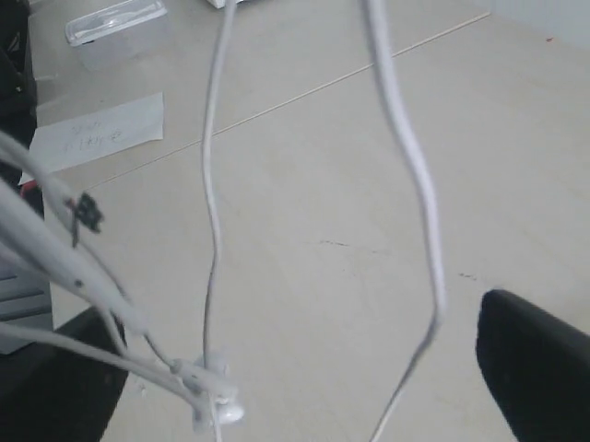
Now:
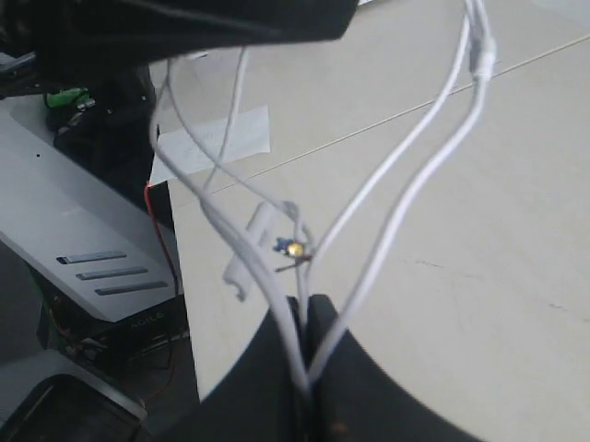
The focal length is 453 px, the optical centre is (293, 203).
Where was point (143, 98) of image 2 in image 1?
[18, 88]
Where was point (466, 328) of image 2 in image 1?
[374, 308]
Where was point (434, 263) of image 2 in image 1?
[339, 242]
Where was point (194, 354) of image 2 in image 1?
hidden
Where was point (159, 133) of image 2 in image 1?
[36, 127]
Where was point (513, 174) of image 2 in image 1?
[418, 146]
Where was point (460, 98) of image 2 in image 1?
[364, 76]
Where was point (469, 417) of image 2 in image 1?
[378, 408]
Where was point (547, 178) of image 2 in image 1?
[451, 148]
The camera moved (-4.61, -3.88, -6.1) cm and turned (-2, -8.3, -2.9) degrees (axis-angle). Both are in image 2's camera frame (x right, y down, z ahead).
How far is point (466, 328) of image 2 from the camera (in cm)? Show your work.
Same point in image 1: (374, 308)
Lens distortion: small
Corrected for the turn = (374, 308) rotated by (2, 8.3, 2.9) degrees = (438, 301)
Shift in x = 438 - 466 = -28 px
Pixels from centre = 438 - 293 = 145 px
Depth = (focal length * move right - pixels from centre * move ahead) / shift = (453 * (-4.61) - 145 * (-6.1)) / (-28) = (-2088.33 - (-884.5)) / (-28) = -1203.83 / (-28) = 43.0 cm
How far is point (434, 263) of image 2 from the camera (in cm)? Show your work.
Same point in image 1: (339, 242)
Lens distortion: small
Corrected for the turn = (339, 242) rotated by (2, 8.3, 2.9) degrees = (405, 231)
Shift in y = 231 - 263 = -32 px
Pixels from centre = 231 - 203 = 28 px
Depth = (focal length * move down - pixels from centre * move ahead) / shift = (453 * (-3.88) - 28 * (-6.1)) / (-32) = (-1757.64 - (-170.8)) / (-32) = -1586.84 / (-32) = 49.6 cm
